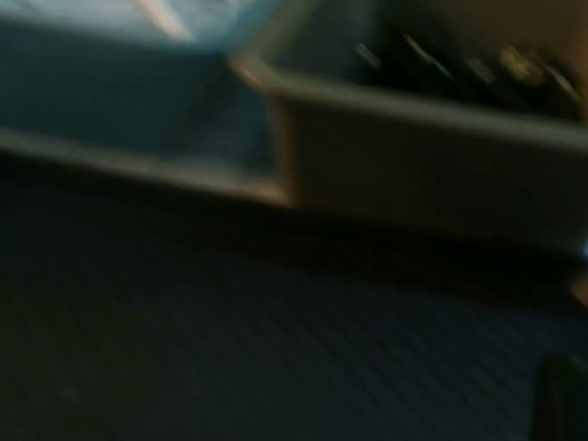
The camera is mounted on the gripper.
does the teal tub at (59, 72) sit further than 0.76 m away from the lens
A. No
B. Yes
A
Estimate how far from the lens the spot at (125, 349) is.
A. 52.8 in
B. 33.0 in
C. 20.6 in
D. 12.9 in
D
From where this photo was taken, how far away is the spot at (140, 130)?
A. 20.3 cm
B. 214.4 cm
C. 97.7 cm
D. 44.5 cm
D
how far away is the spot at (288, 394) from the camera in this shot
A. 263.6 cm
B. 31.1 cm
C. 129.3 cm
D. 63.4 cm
B
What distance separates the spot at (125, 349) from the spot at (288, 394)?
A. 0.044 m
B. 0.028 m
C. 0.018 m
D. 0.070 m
D
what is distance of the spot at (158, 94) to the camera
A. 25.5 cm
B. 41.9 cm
B
